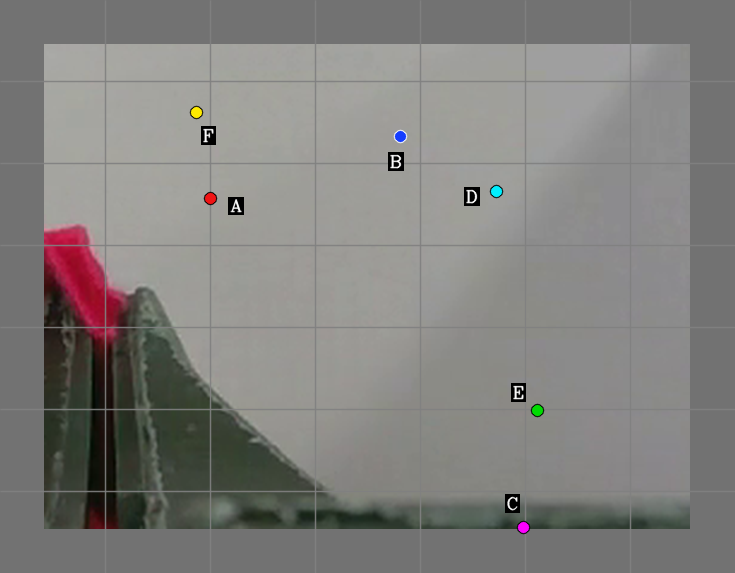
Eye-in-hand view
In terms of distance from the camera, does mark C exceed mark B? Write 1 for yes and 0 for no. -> 0
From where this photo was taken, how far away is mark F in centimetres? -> 80.2 cm.
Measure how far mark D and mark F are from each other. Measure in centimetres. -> 23.4 cm.
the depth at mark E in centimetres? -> 84.2 cm.
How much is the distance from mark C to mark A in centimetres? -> 79.1 cm.
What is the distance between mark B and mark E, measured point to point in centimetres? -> 23.0 cm.
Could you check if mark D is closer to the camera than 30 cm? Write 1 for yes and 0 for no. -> 0
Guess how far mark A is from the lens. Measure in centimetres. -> 81.4 cm.
